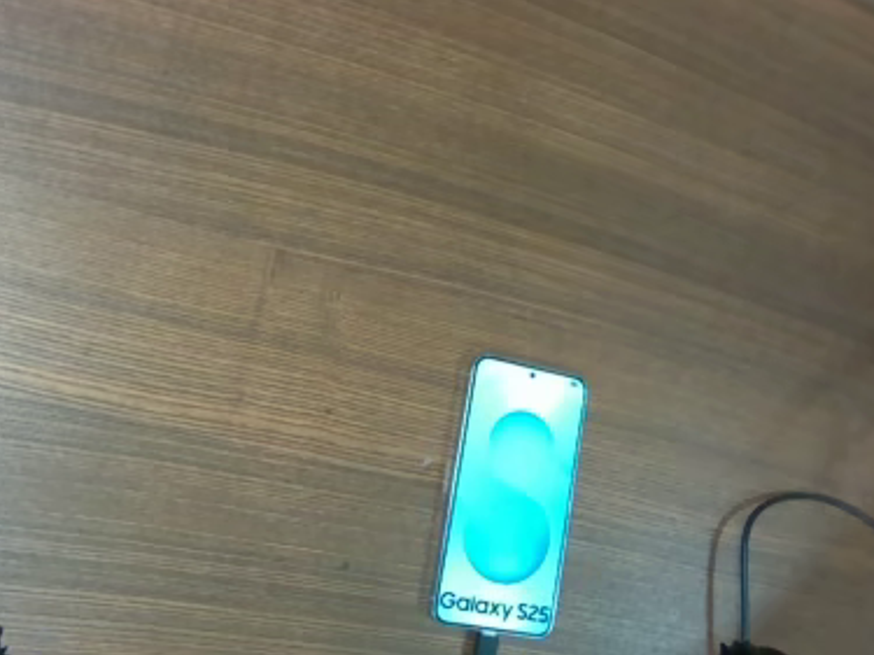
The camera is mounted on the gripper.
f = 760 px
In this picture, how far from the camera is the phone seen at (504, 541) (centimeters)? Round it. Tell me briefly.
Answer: The camera is separated from the phone seen at (504, 541) by 41cm.
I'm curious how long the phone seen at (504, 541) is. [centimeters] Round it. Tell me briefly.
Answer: The longest visible dimension of the phone seen at (504, 541) is 15cm.
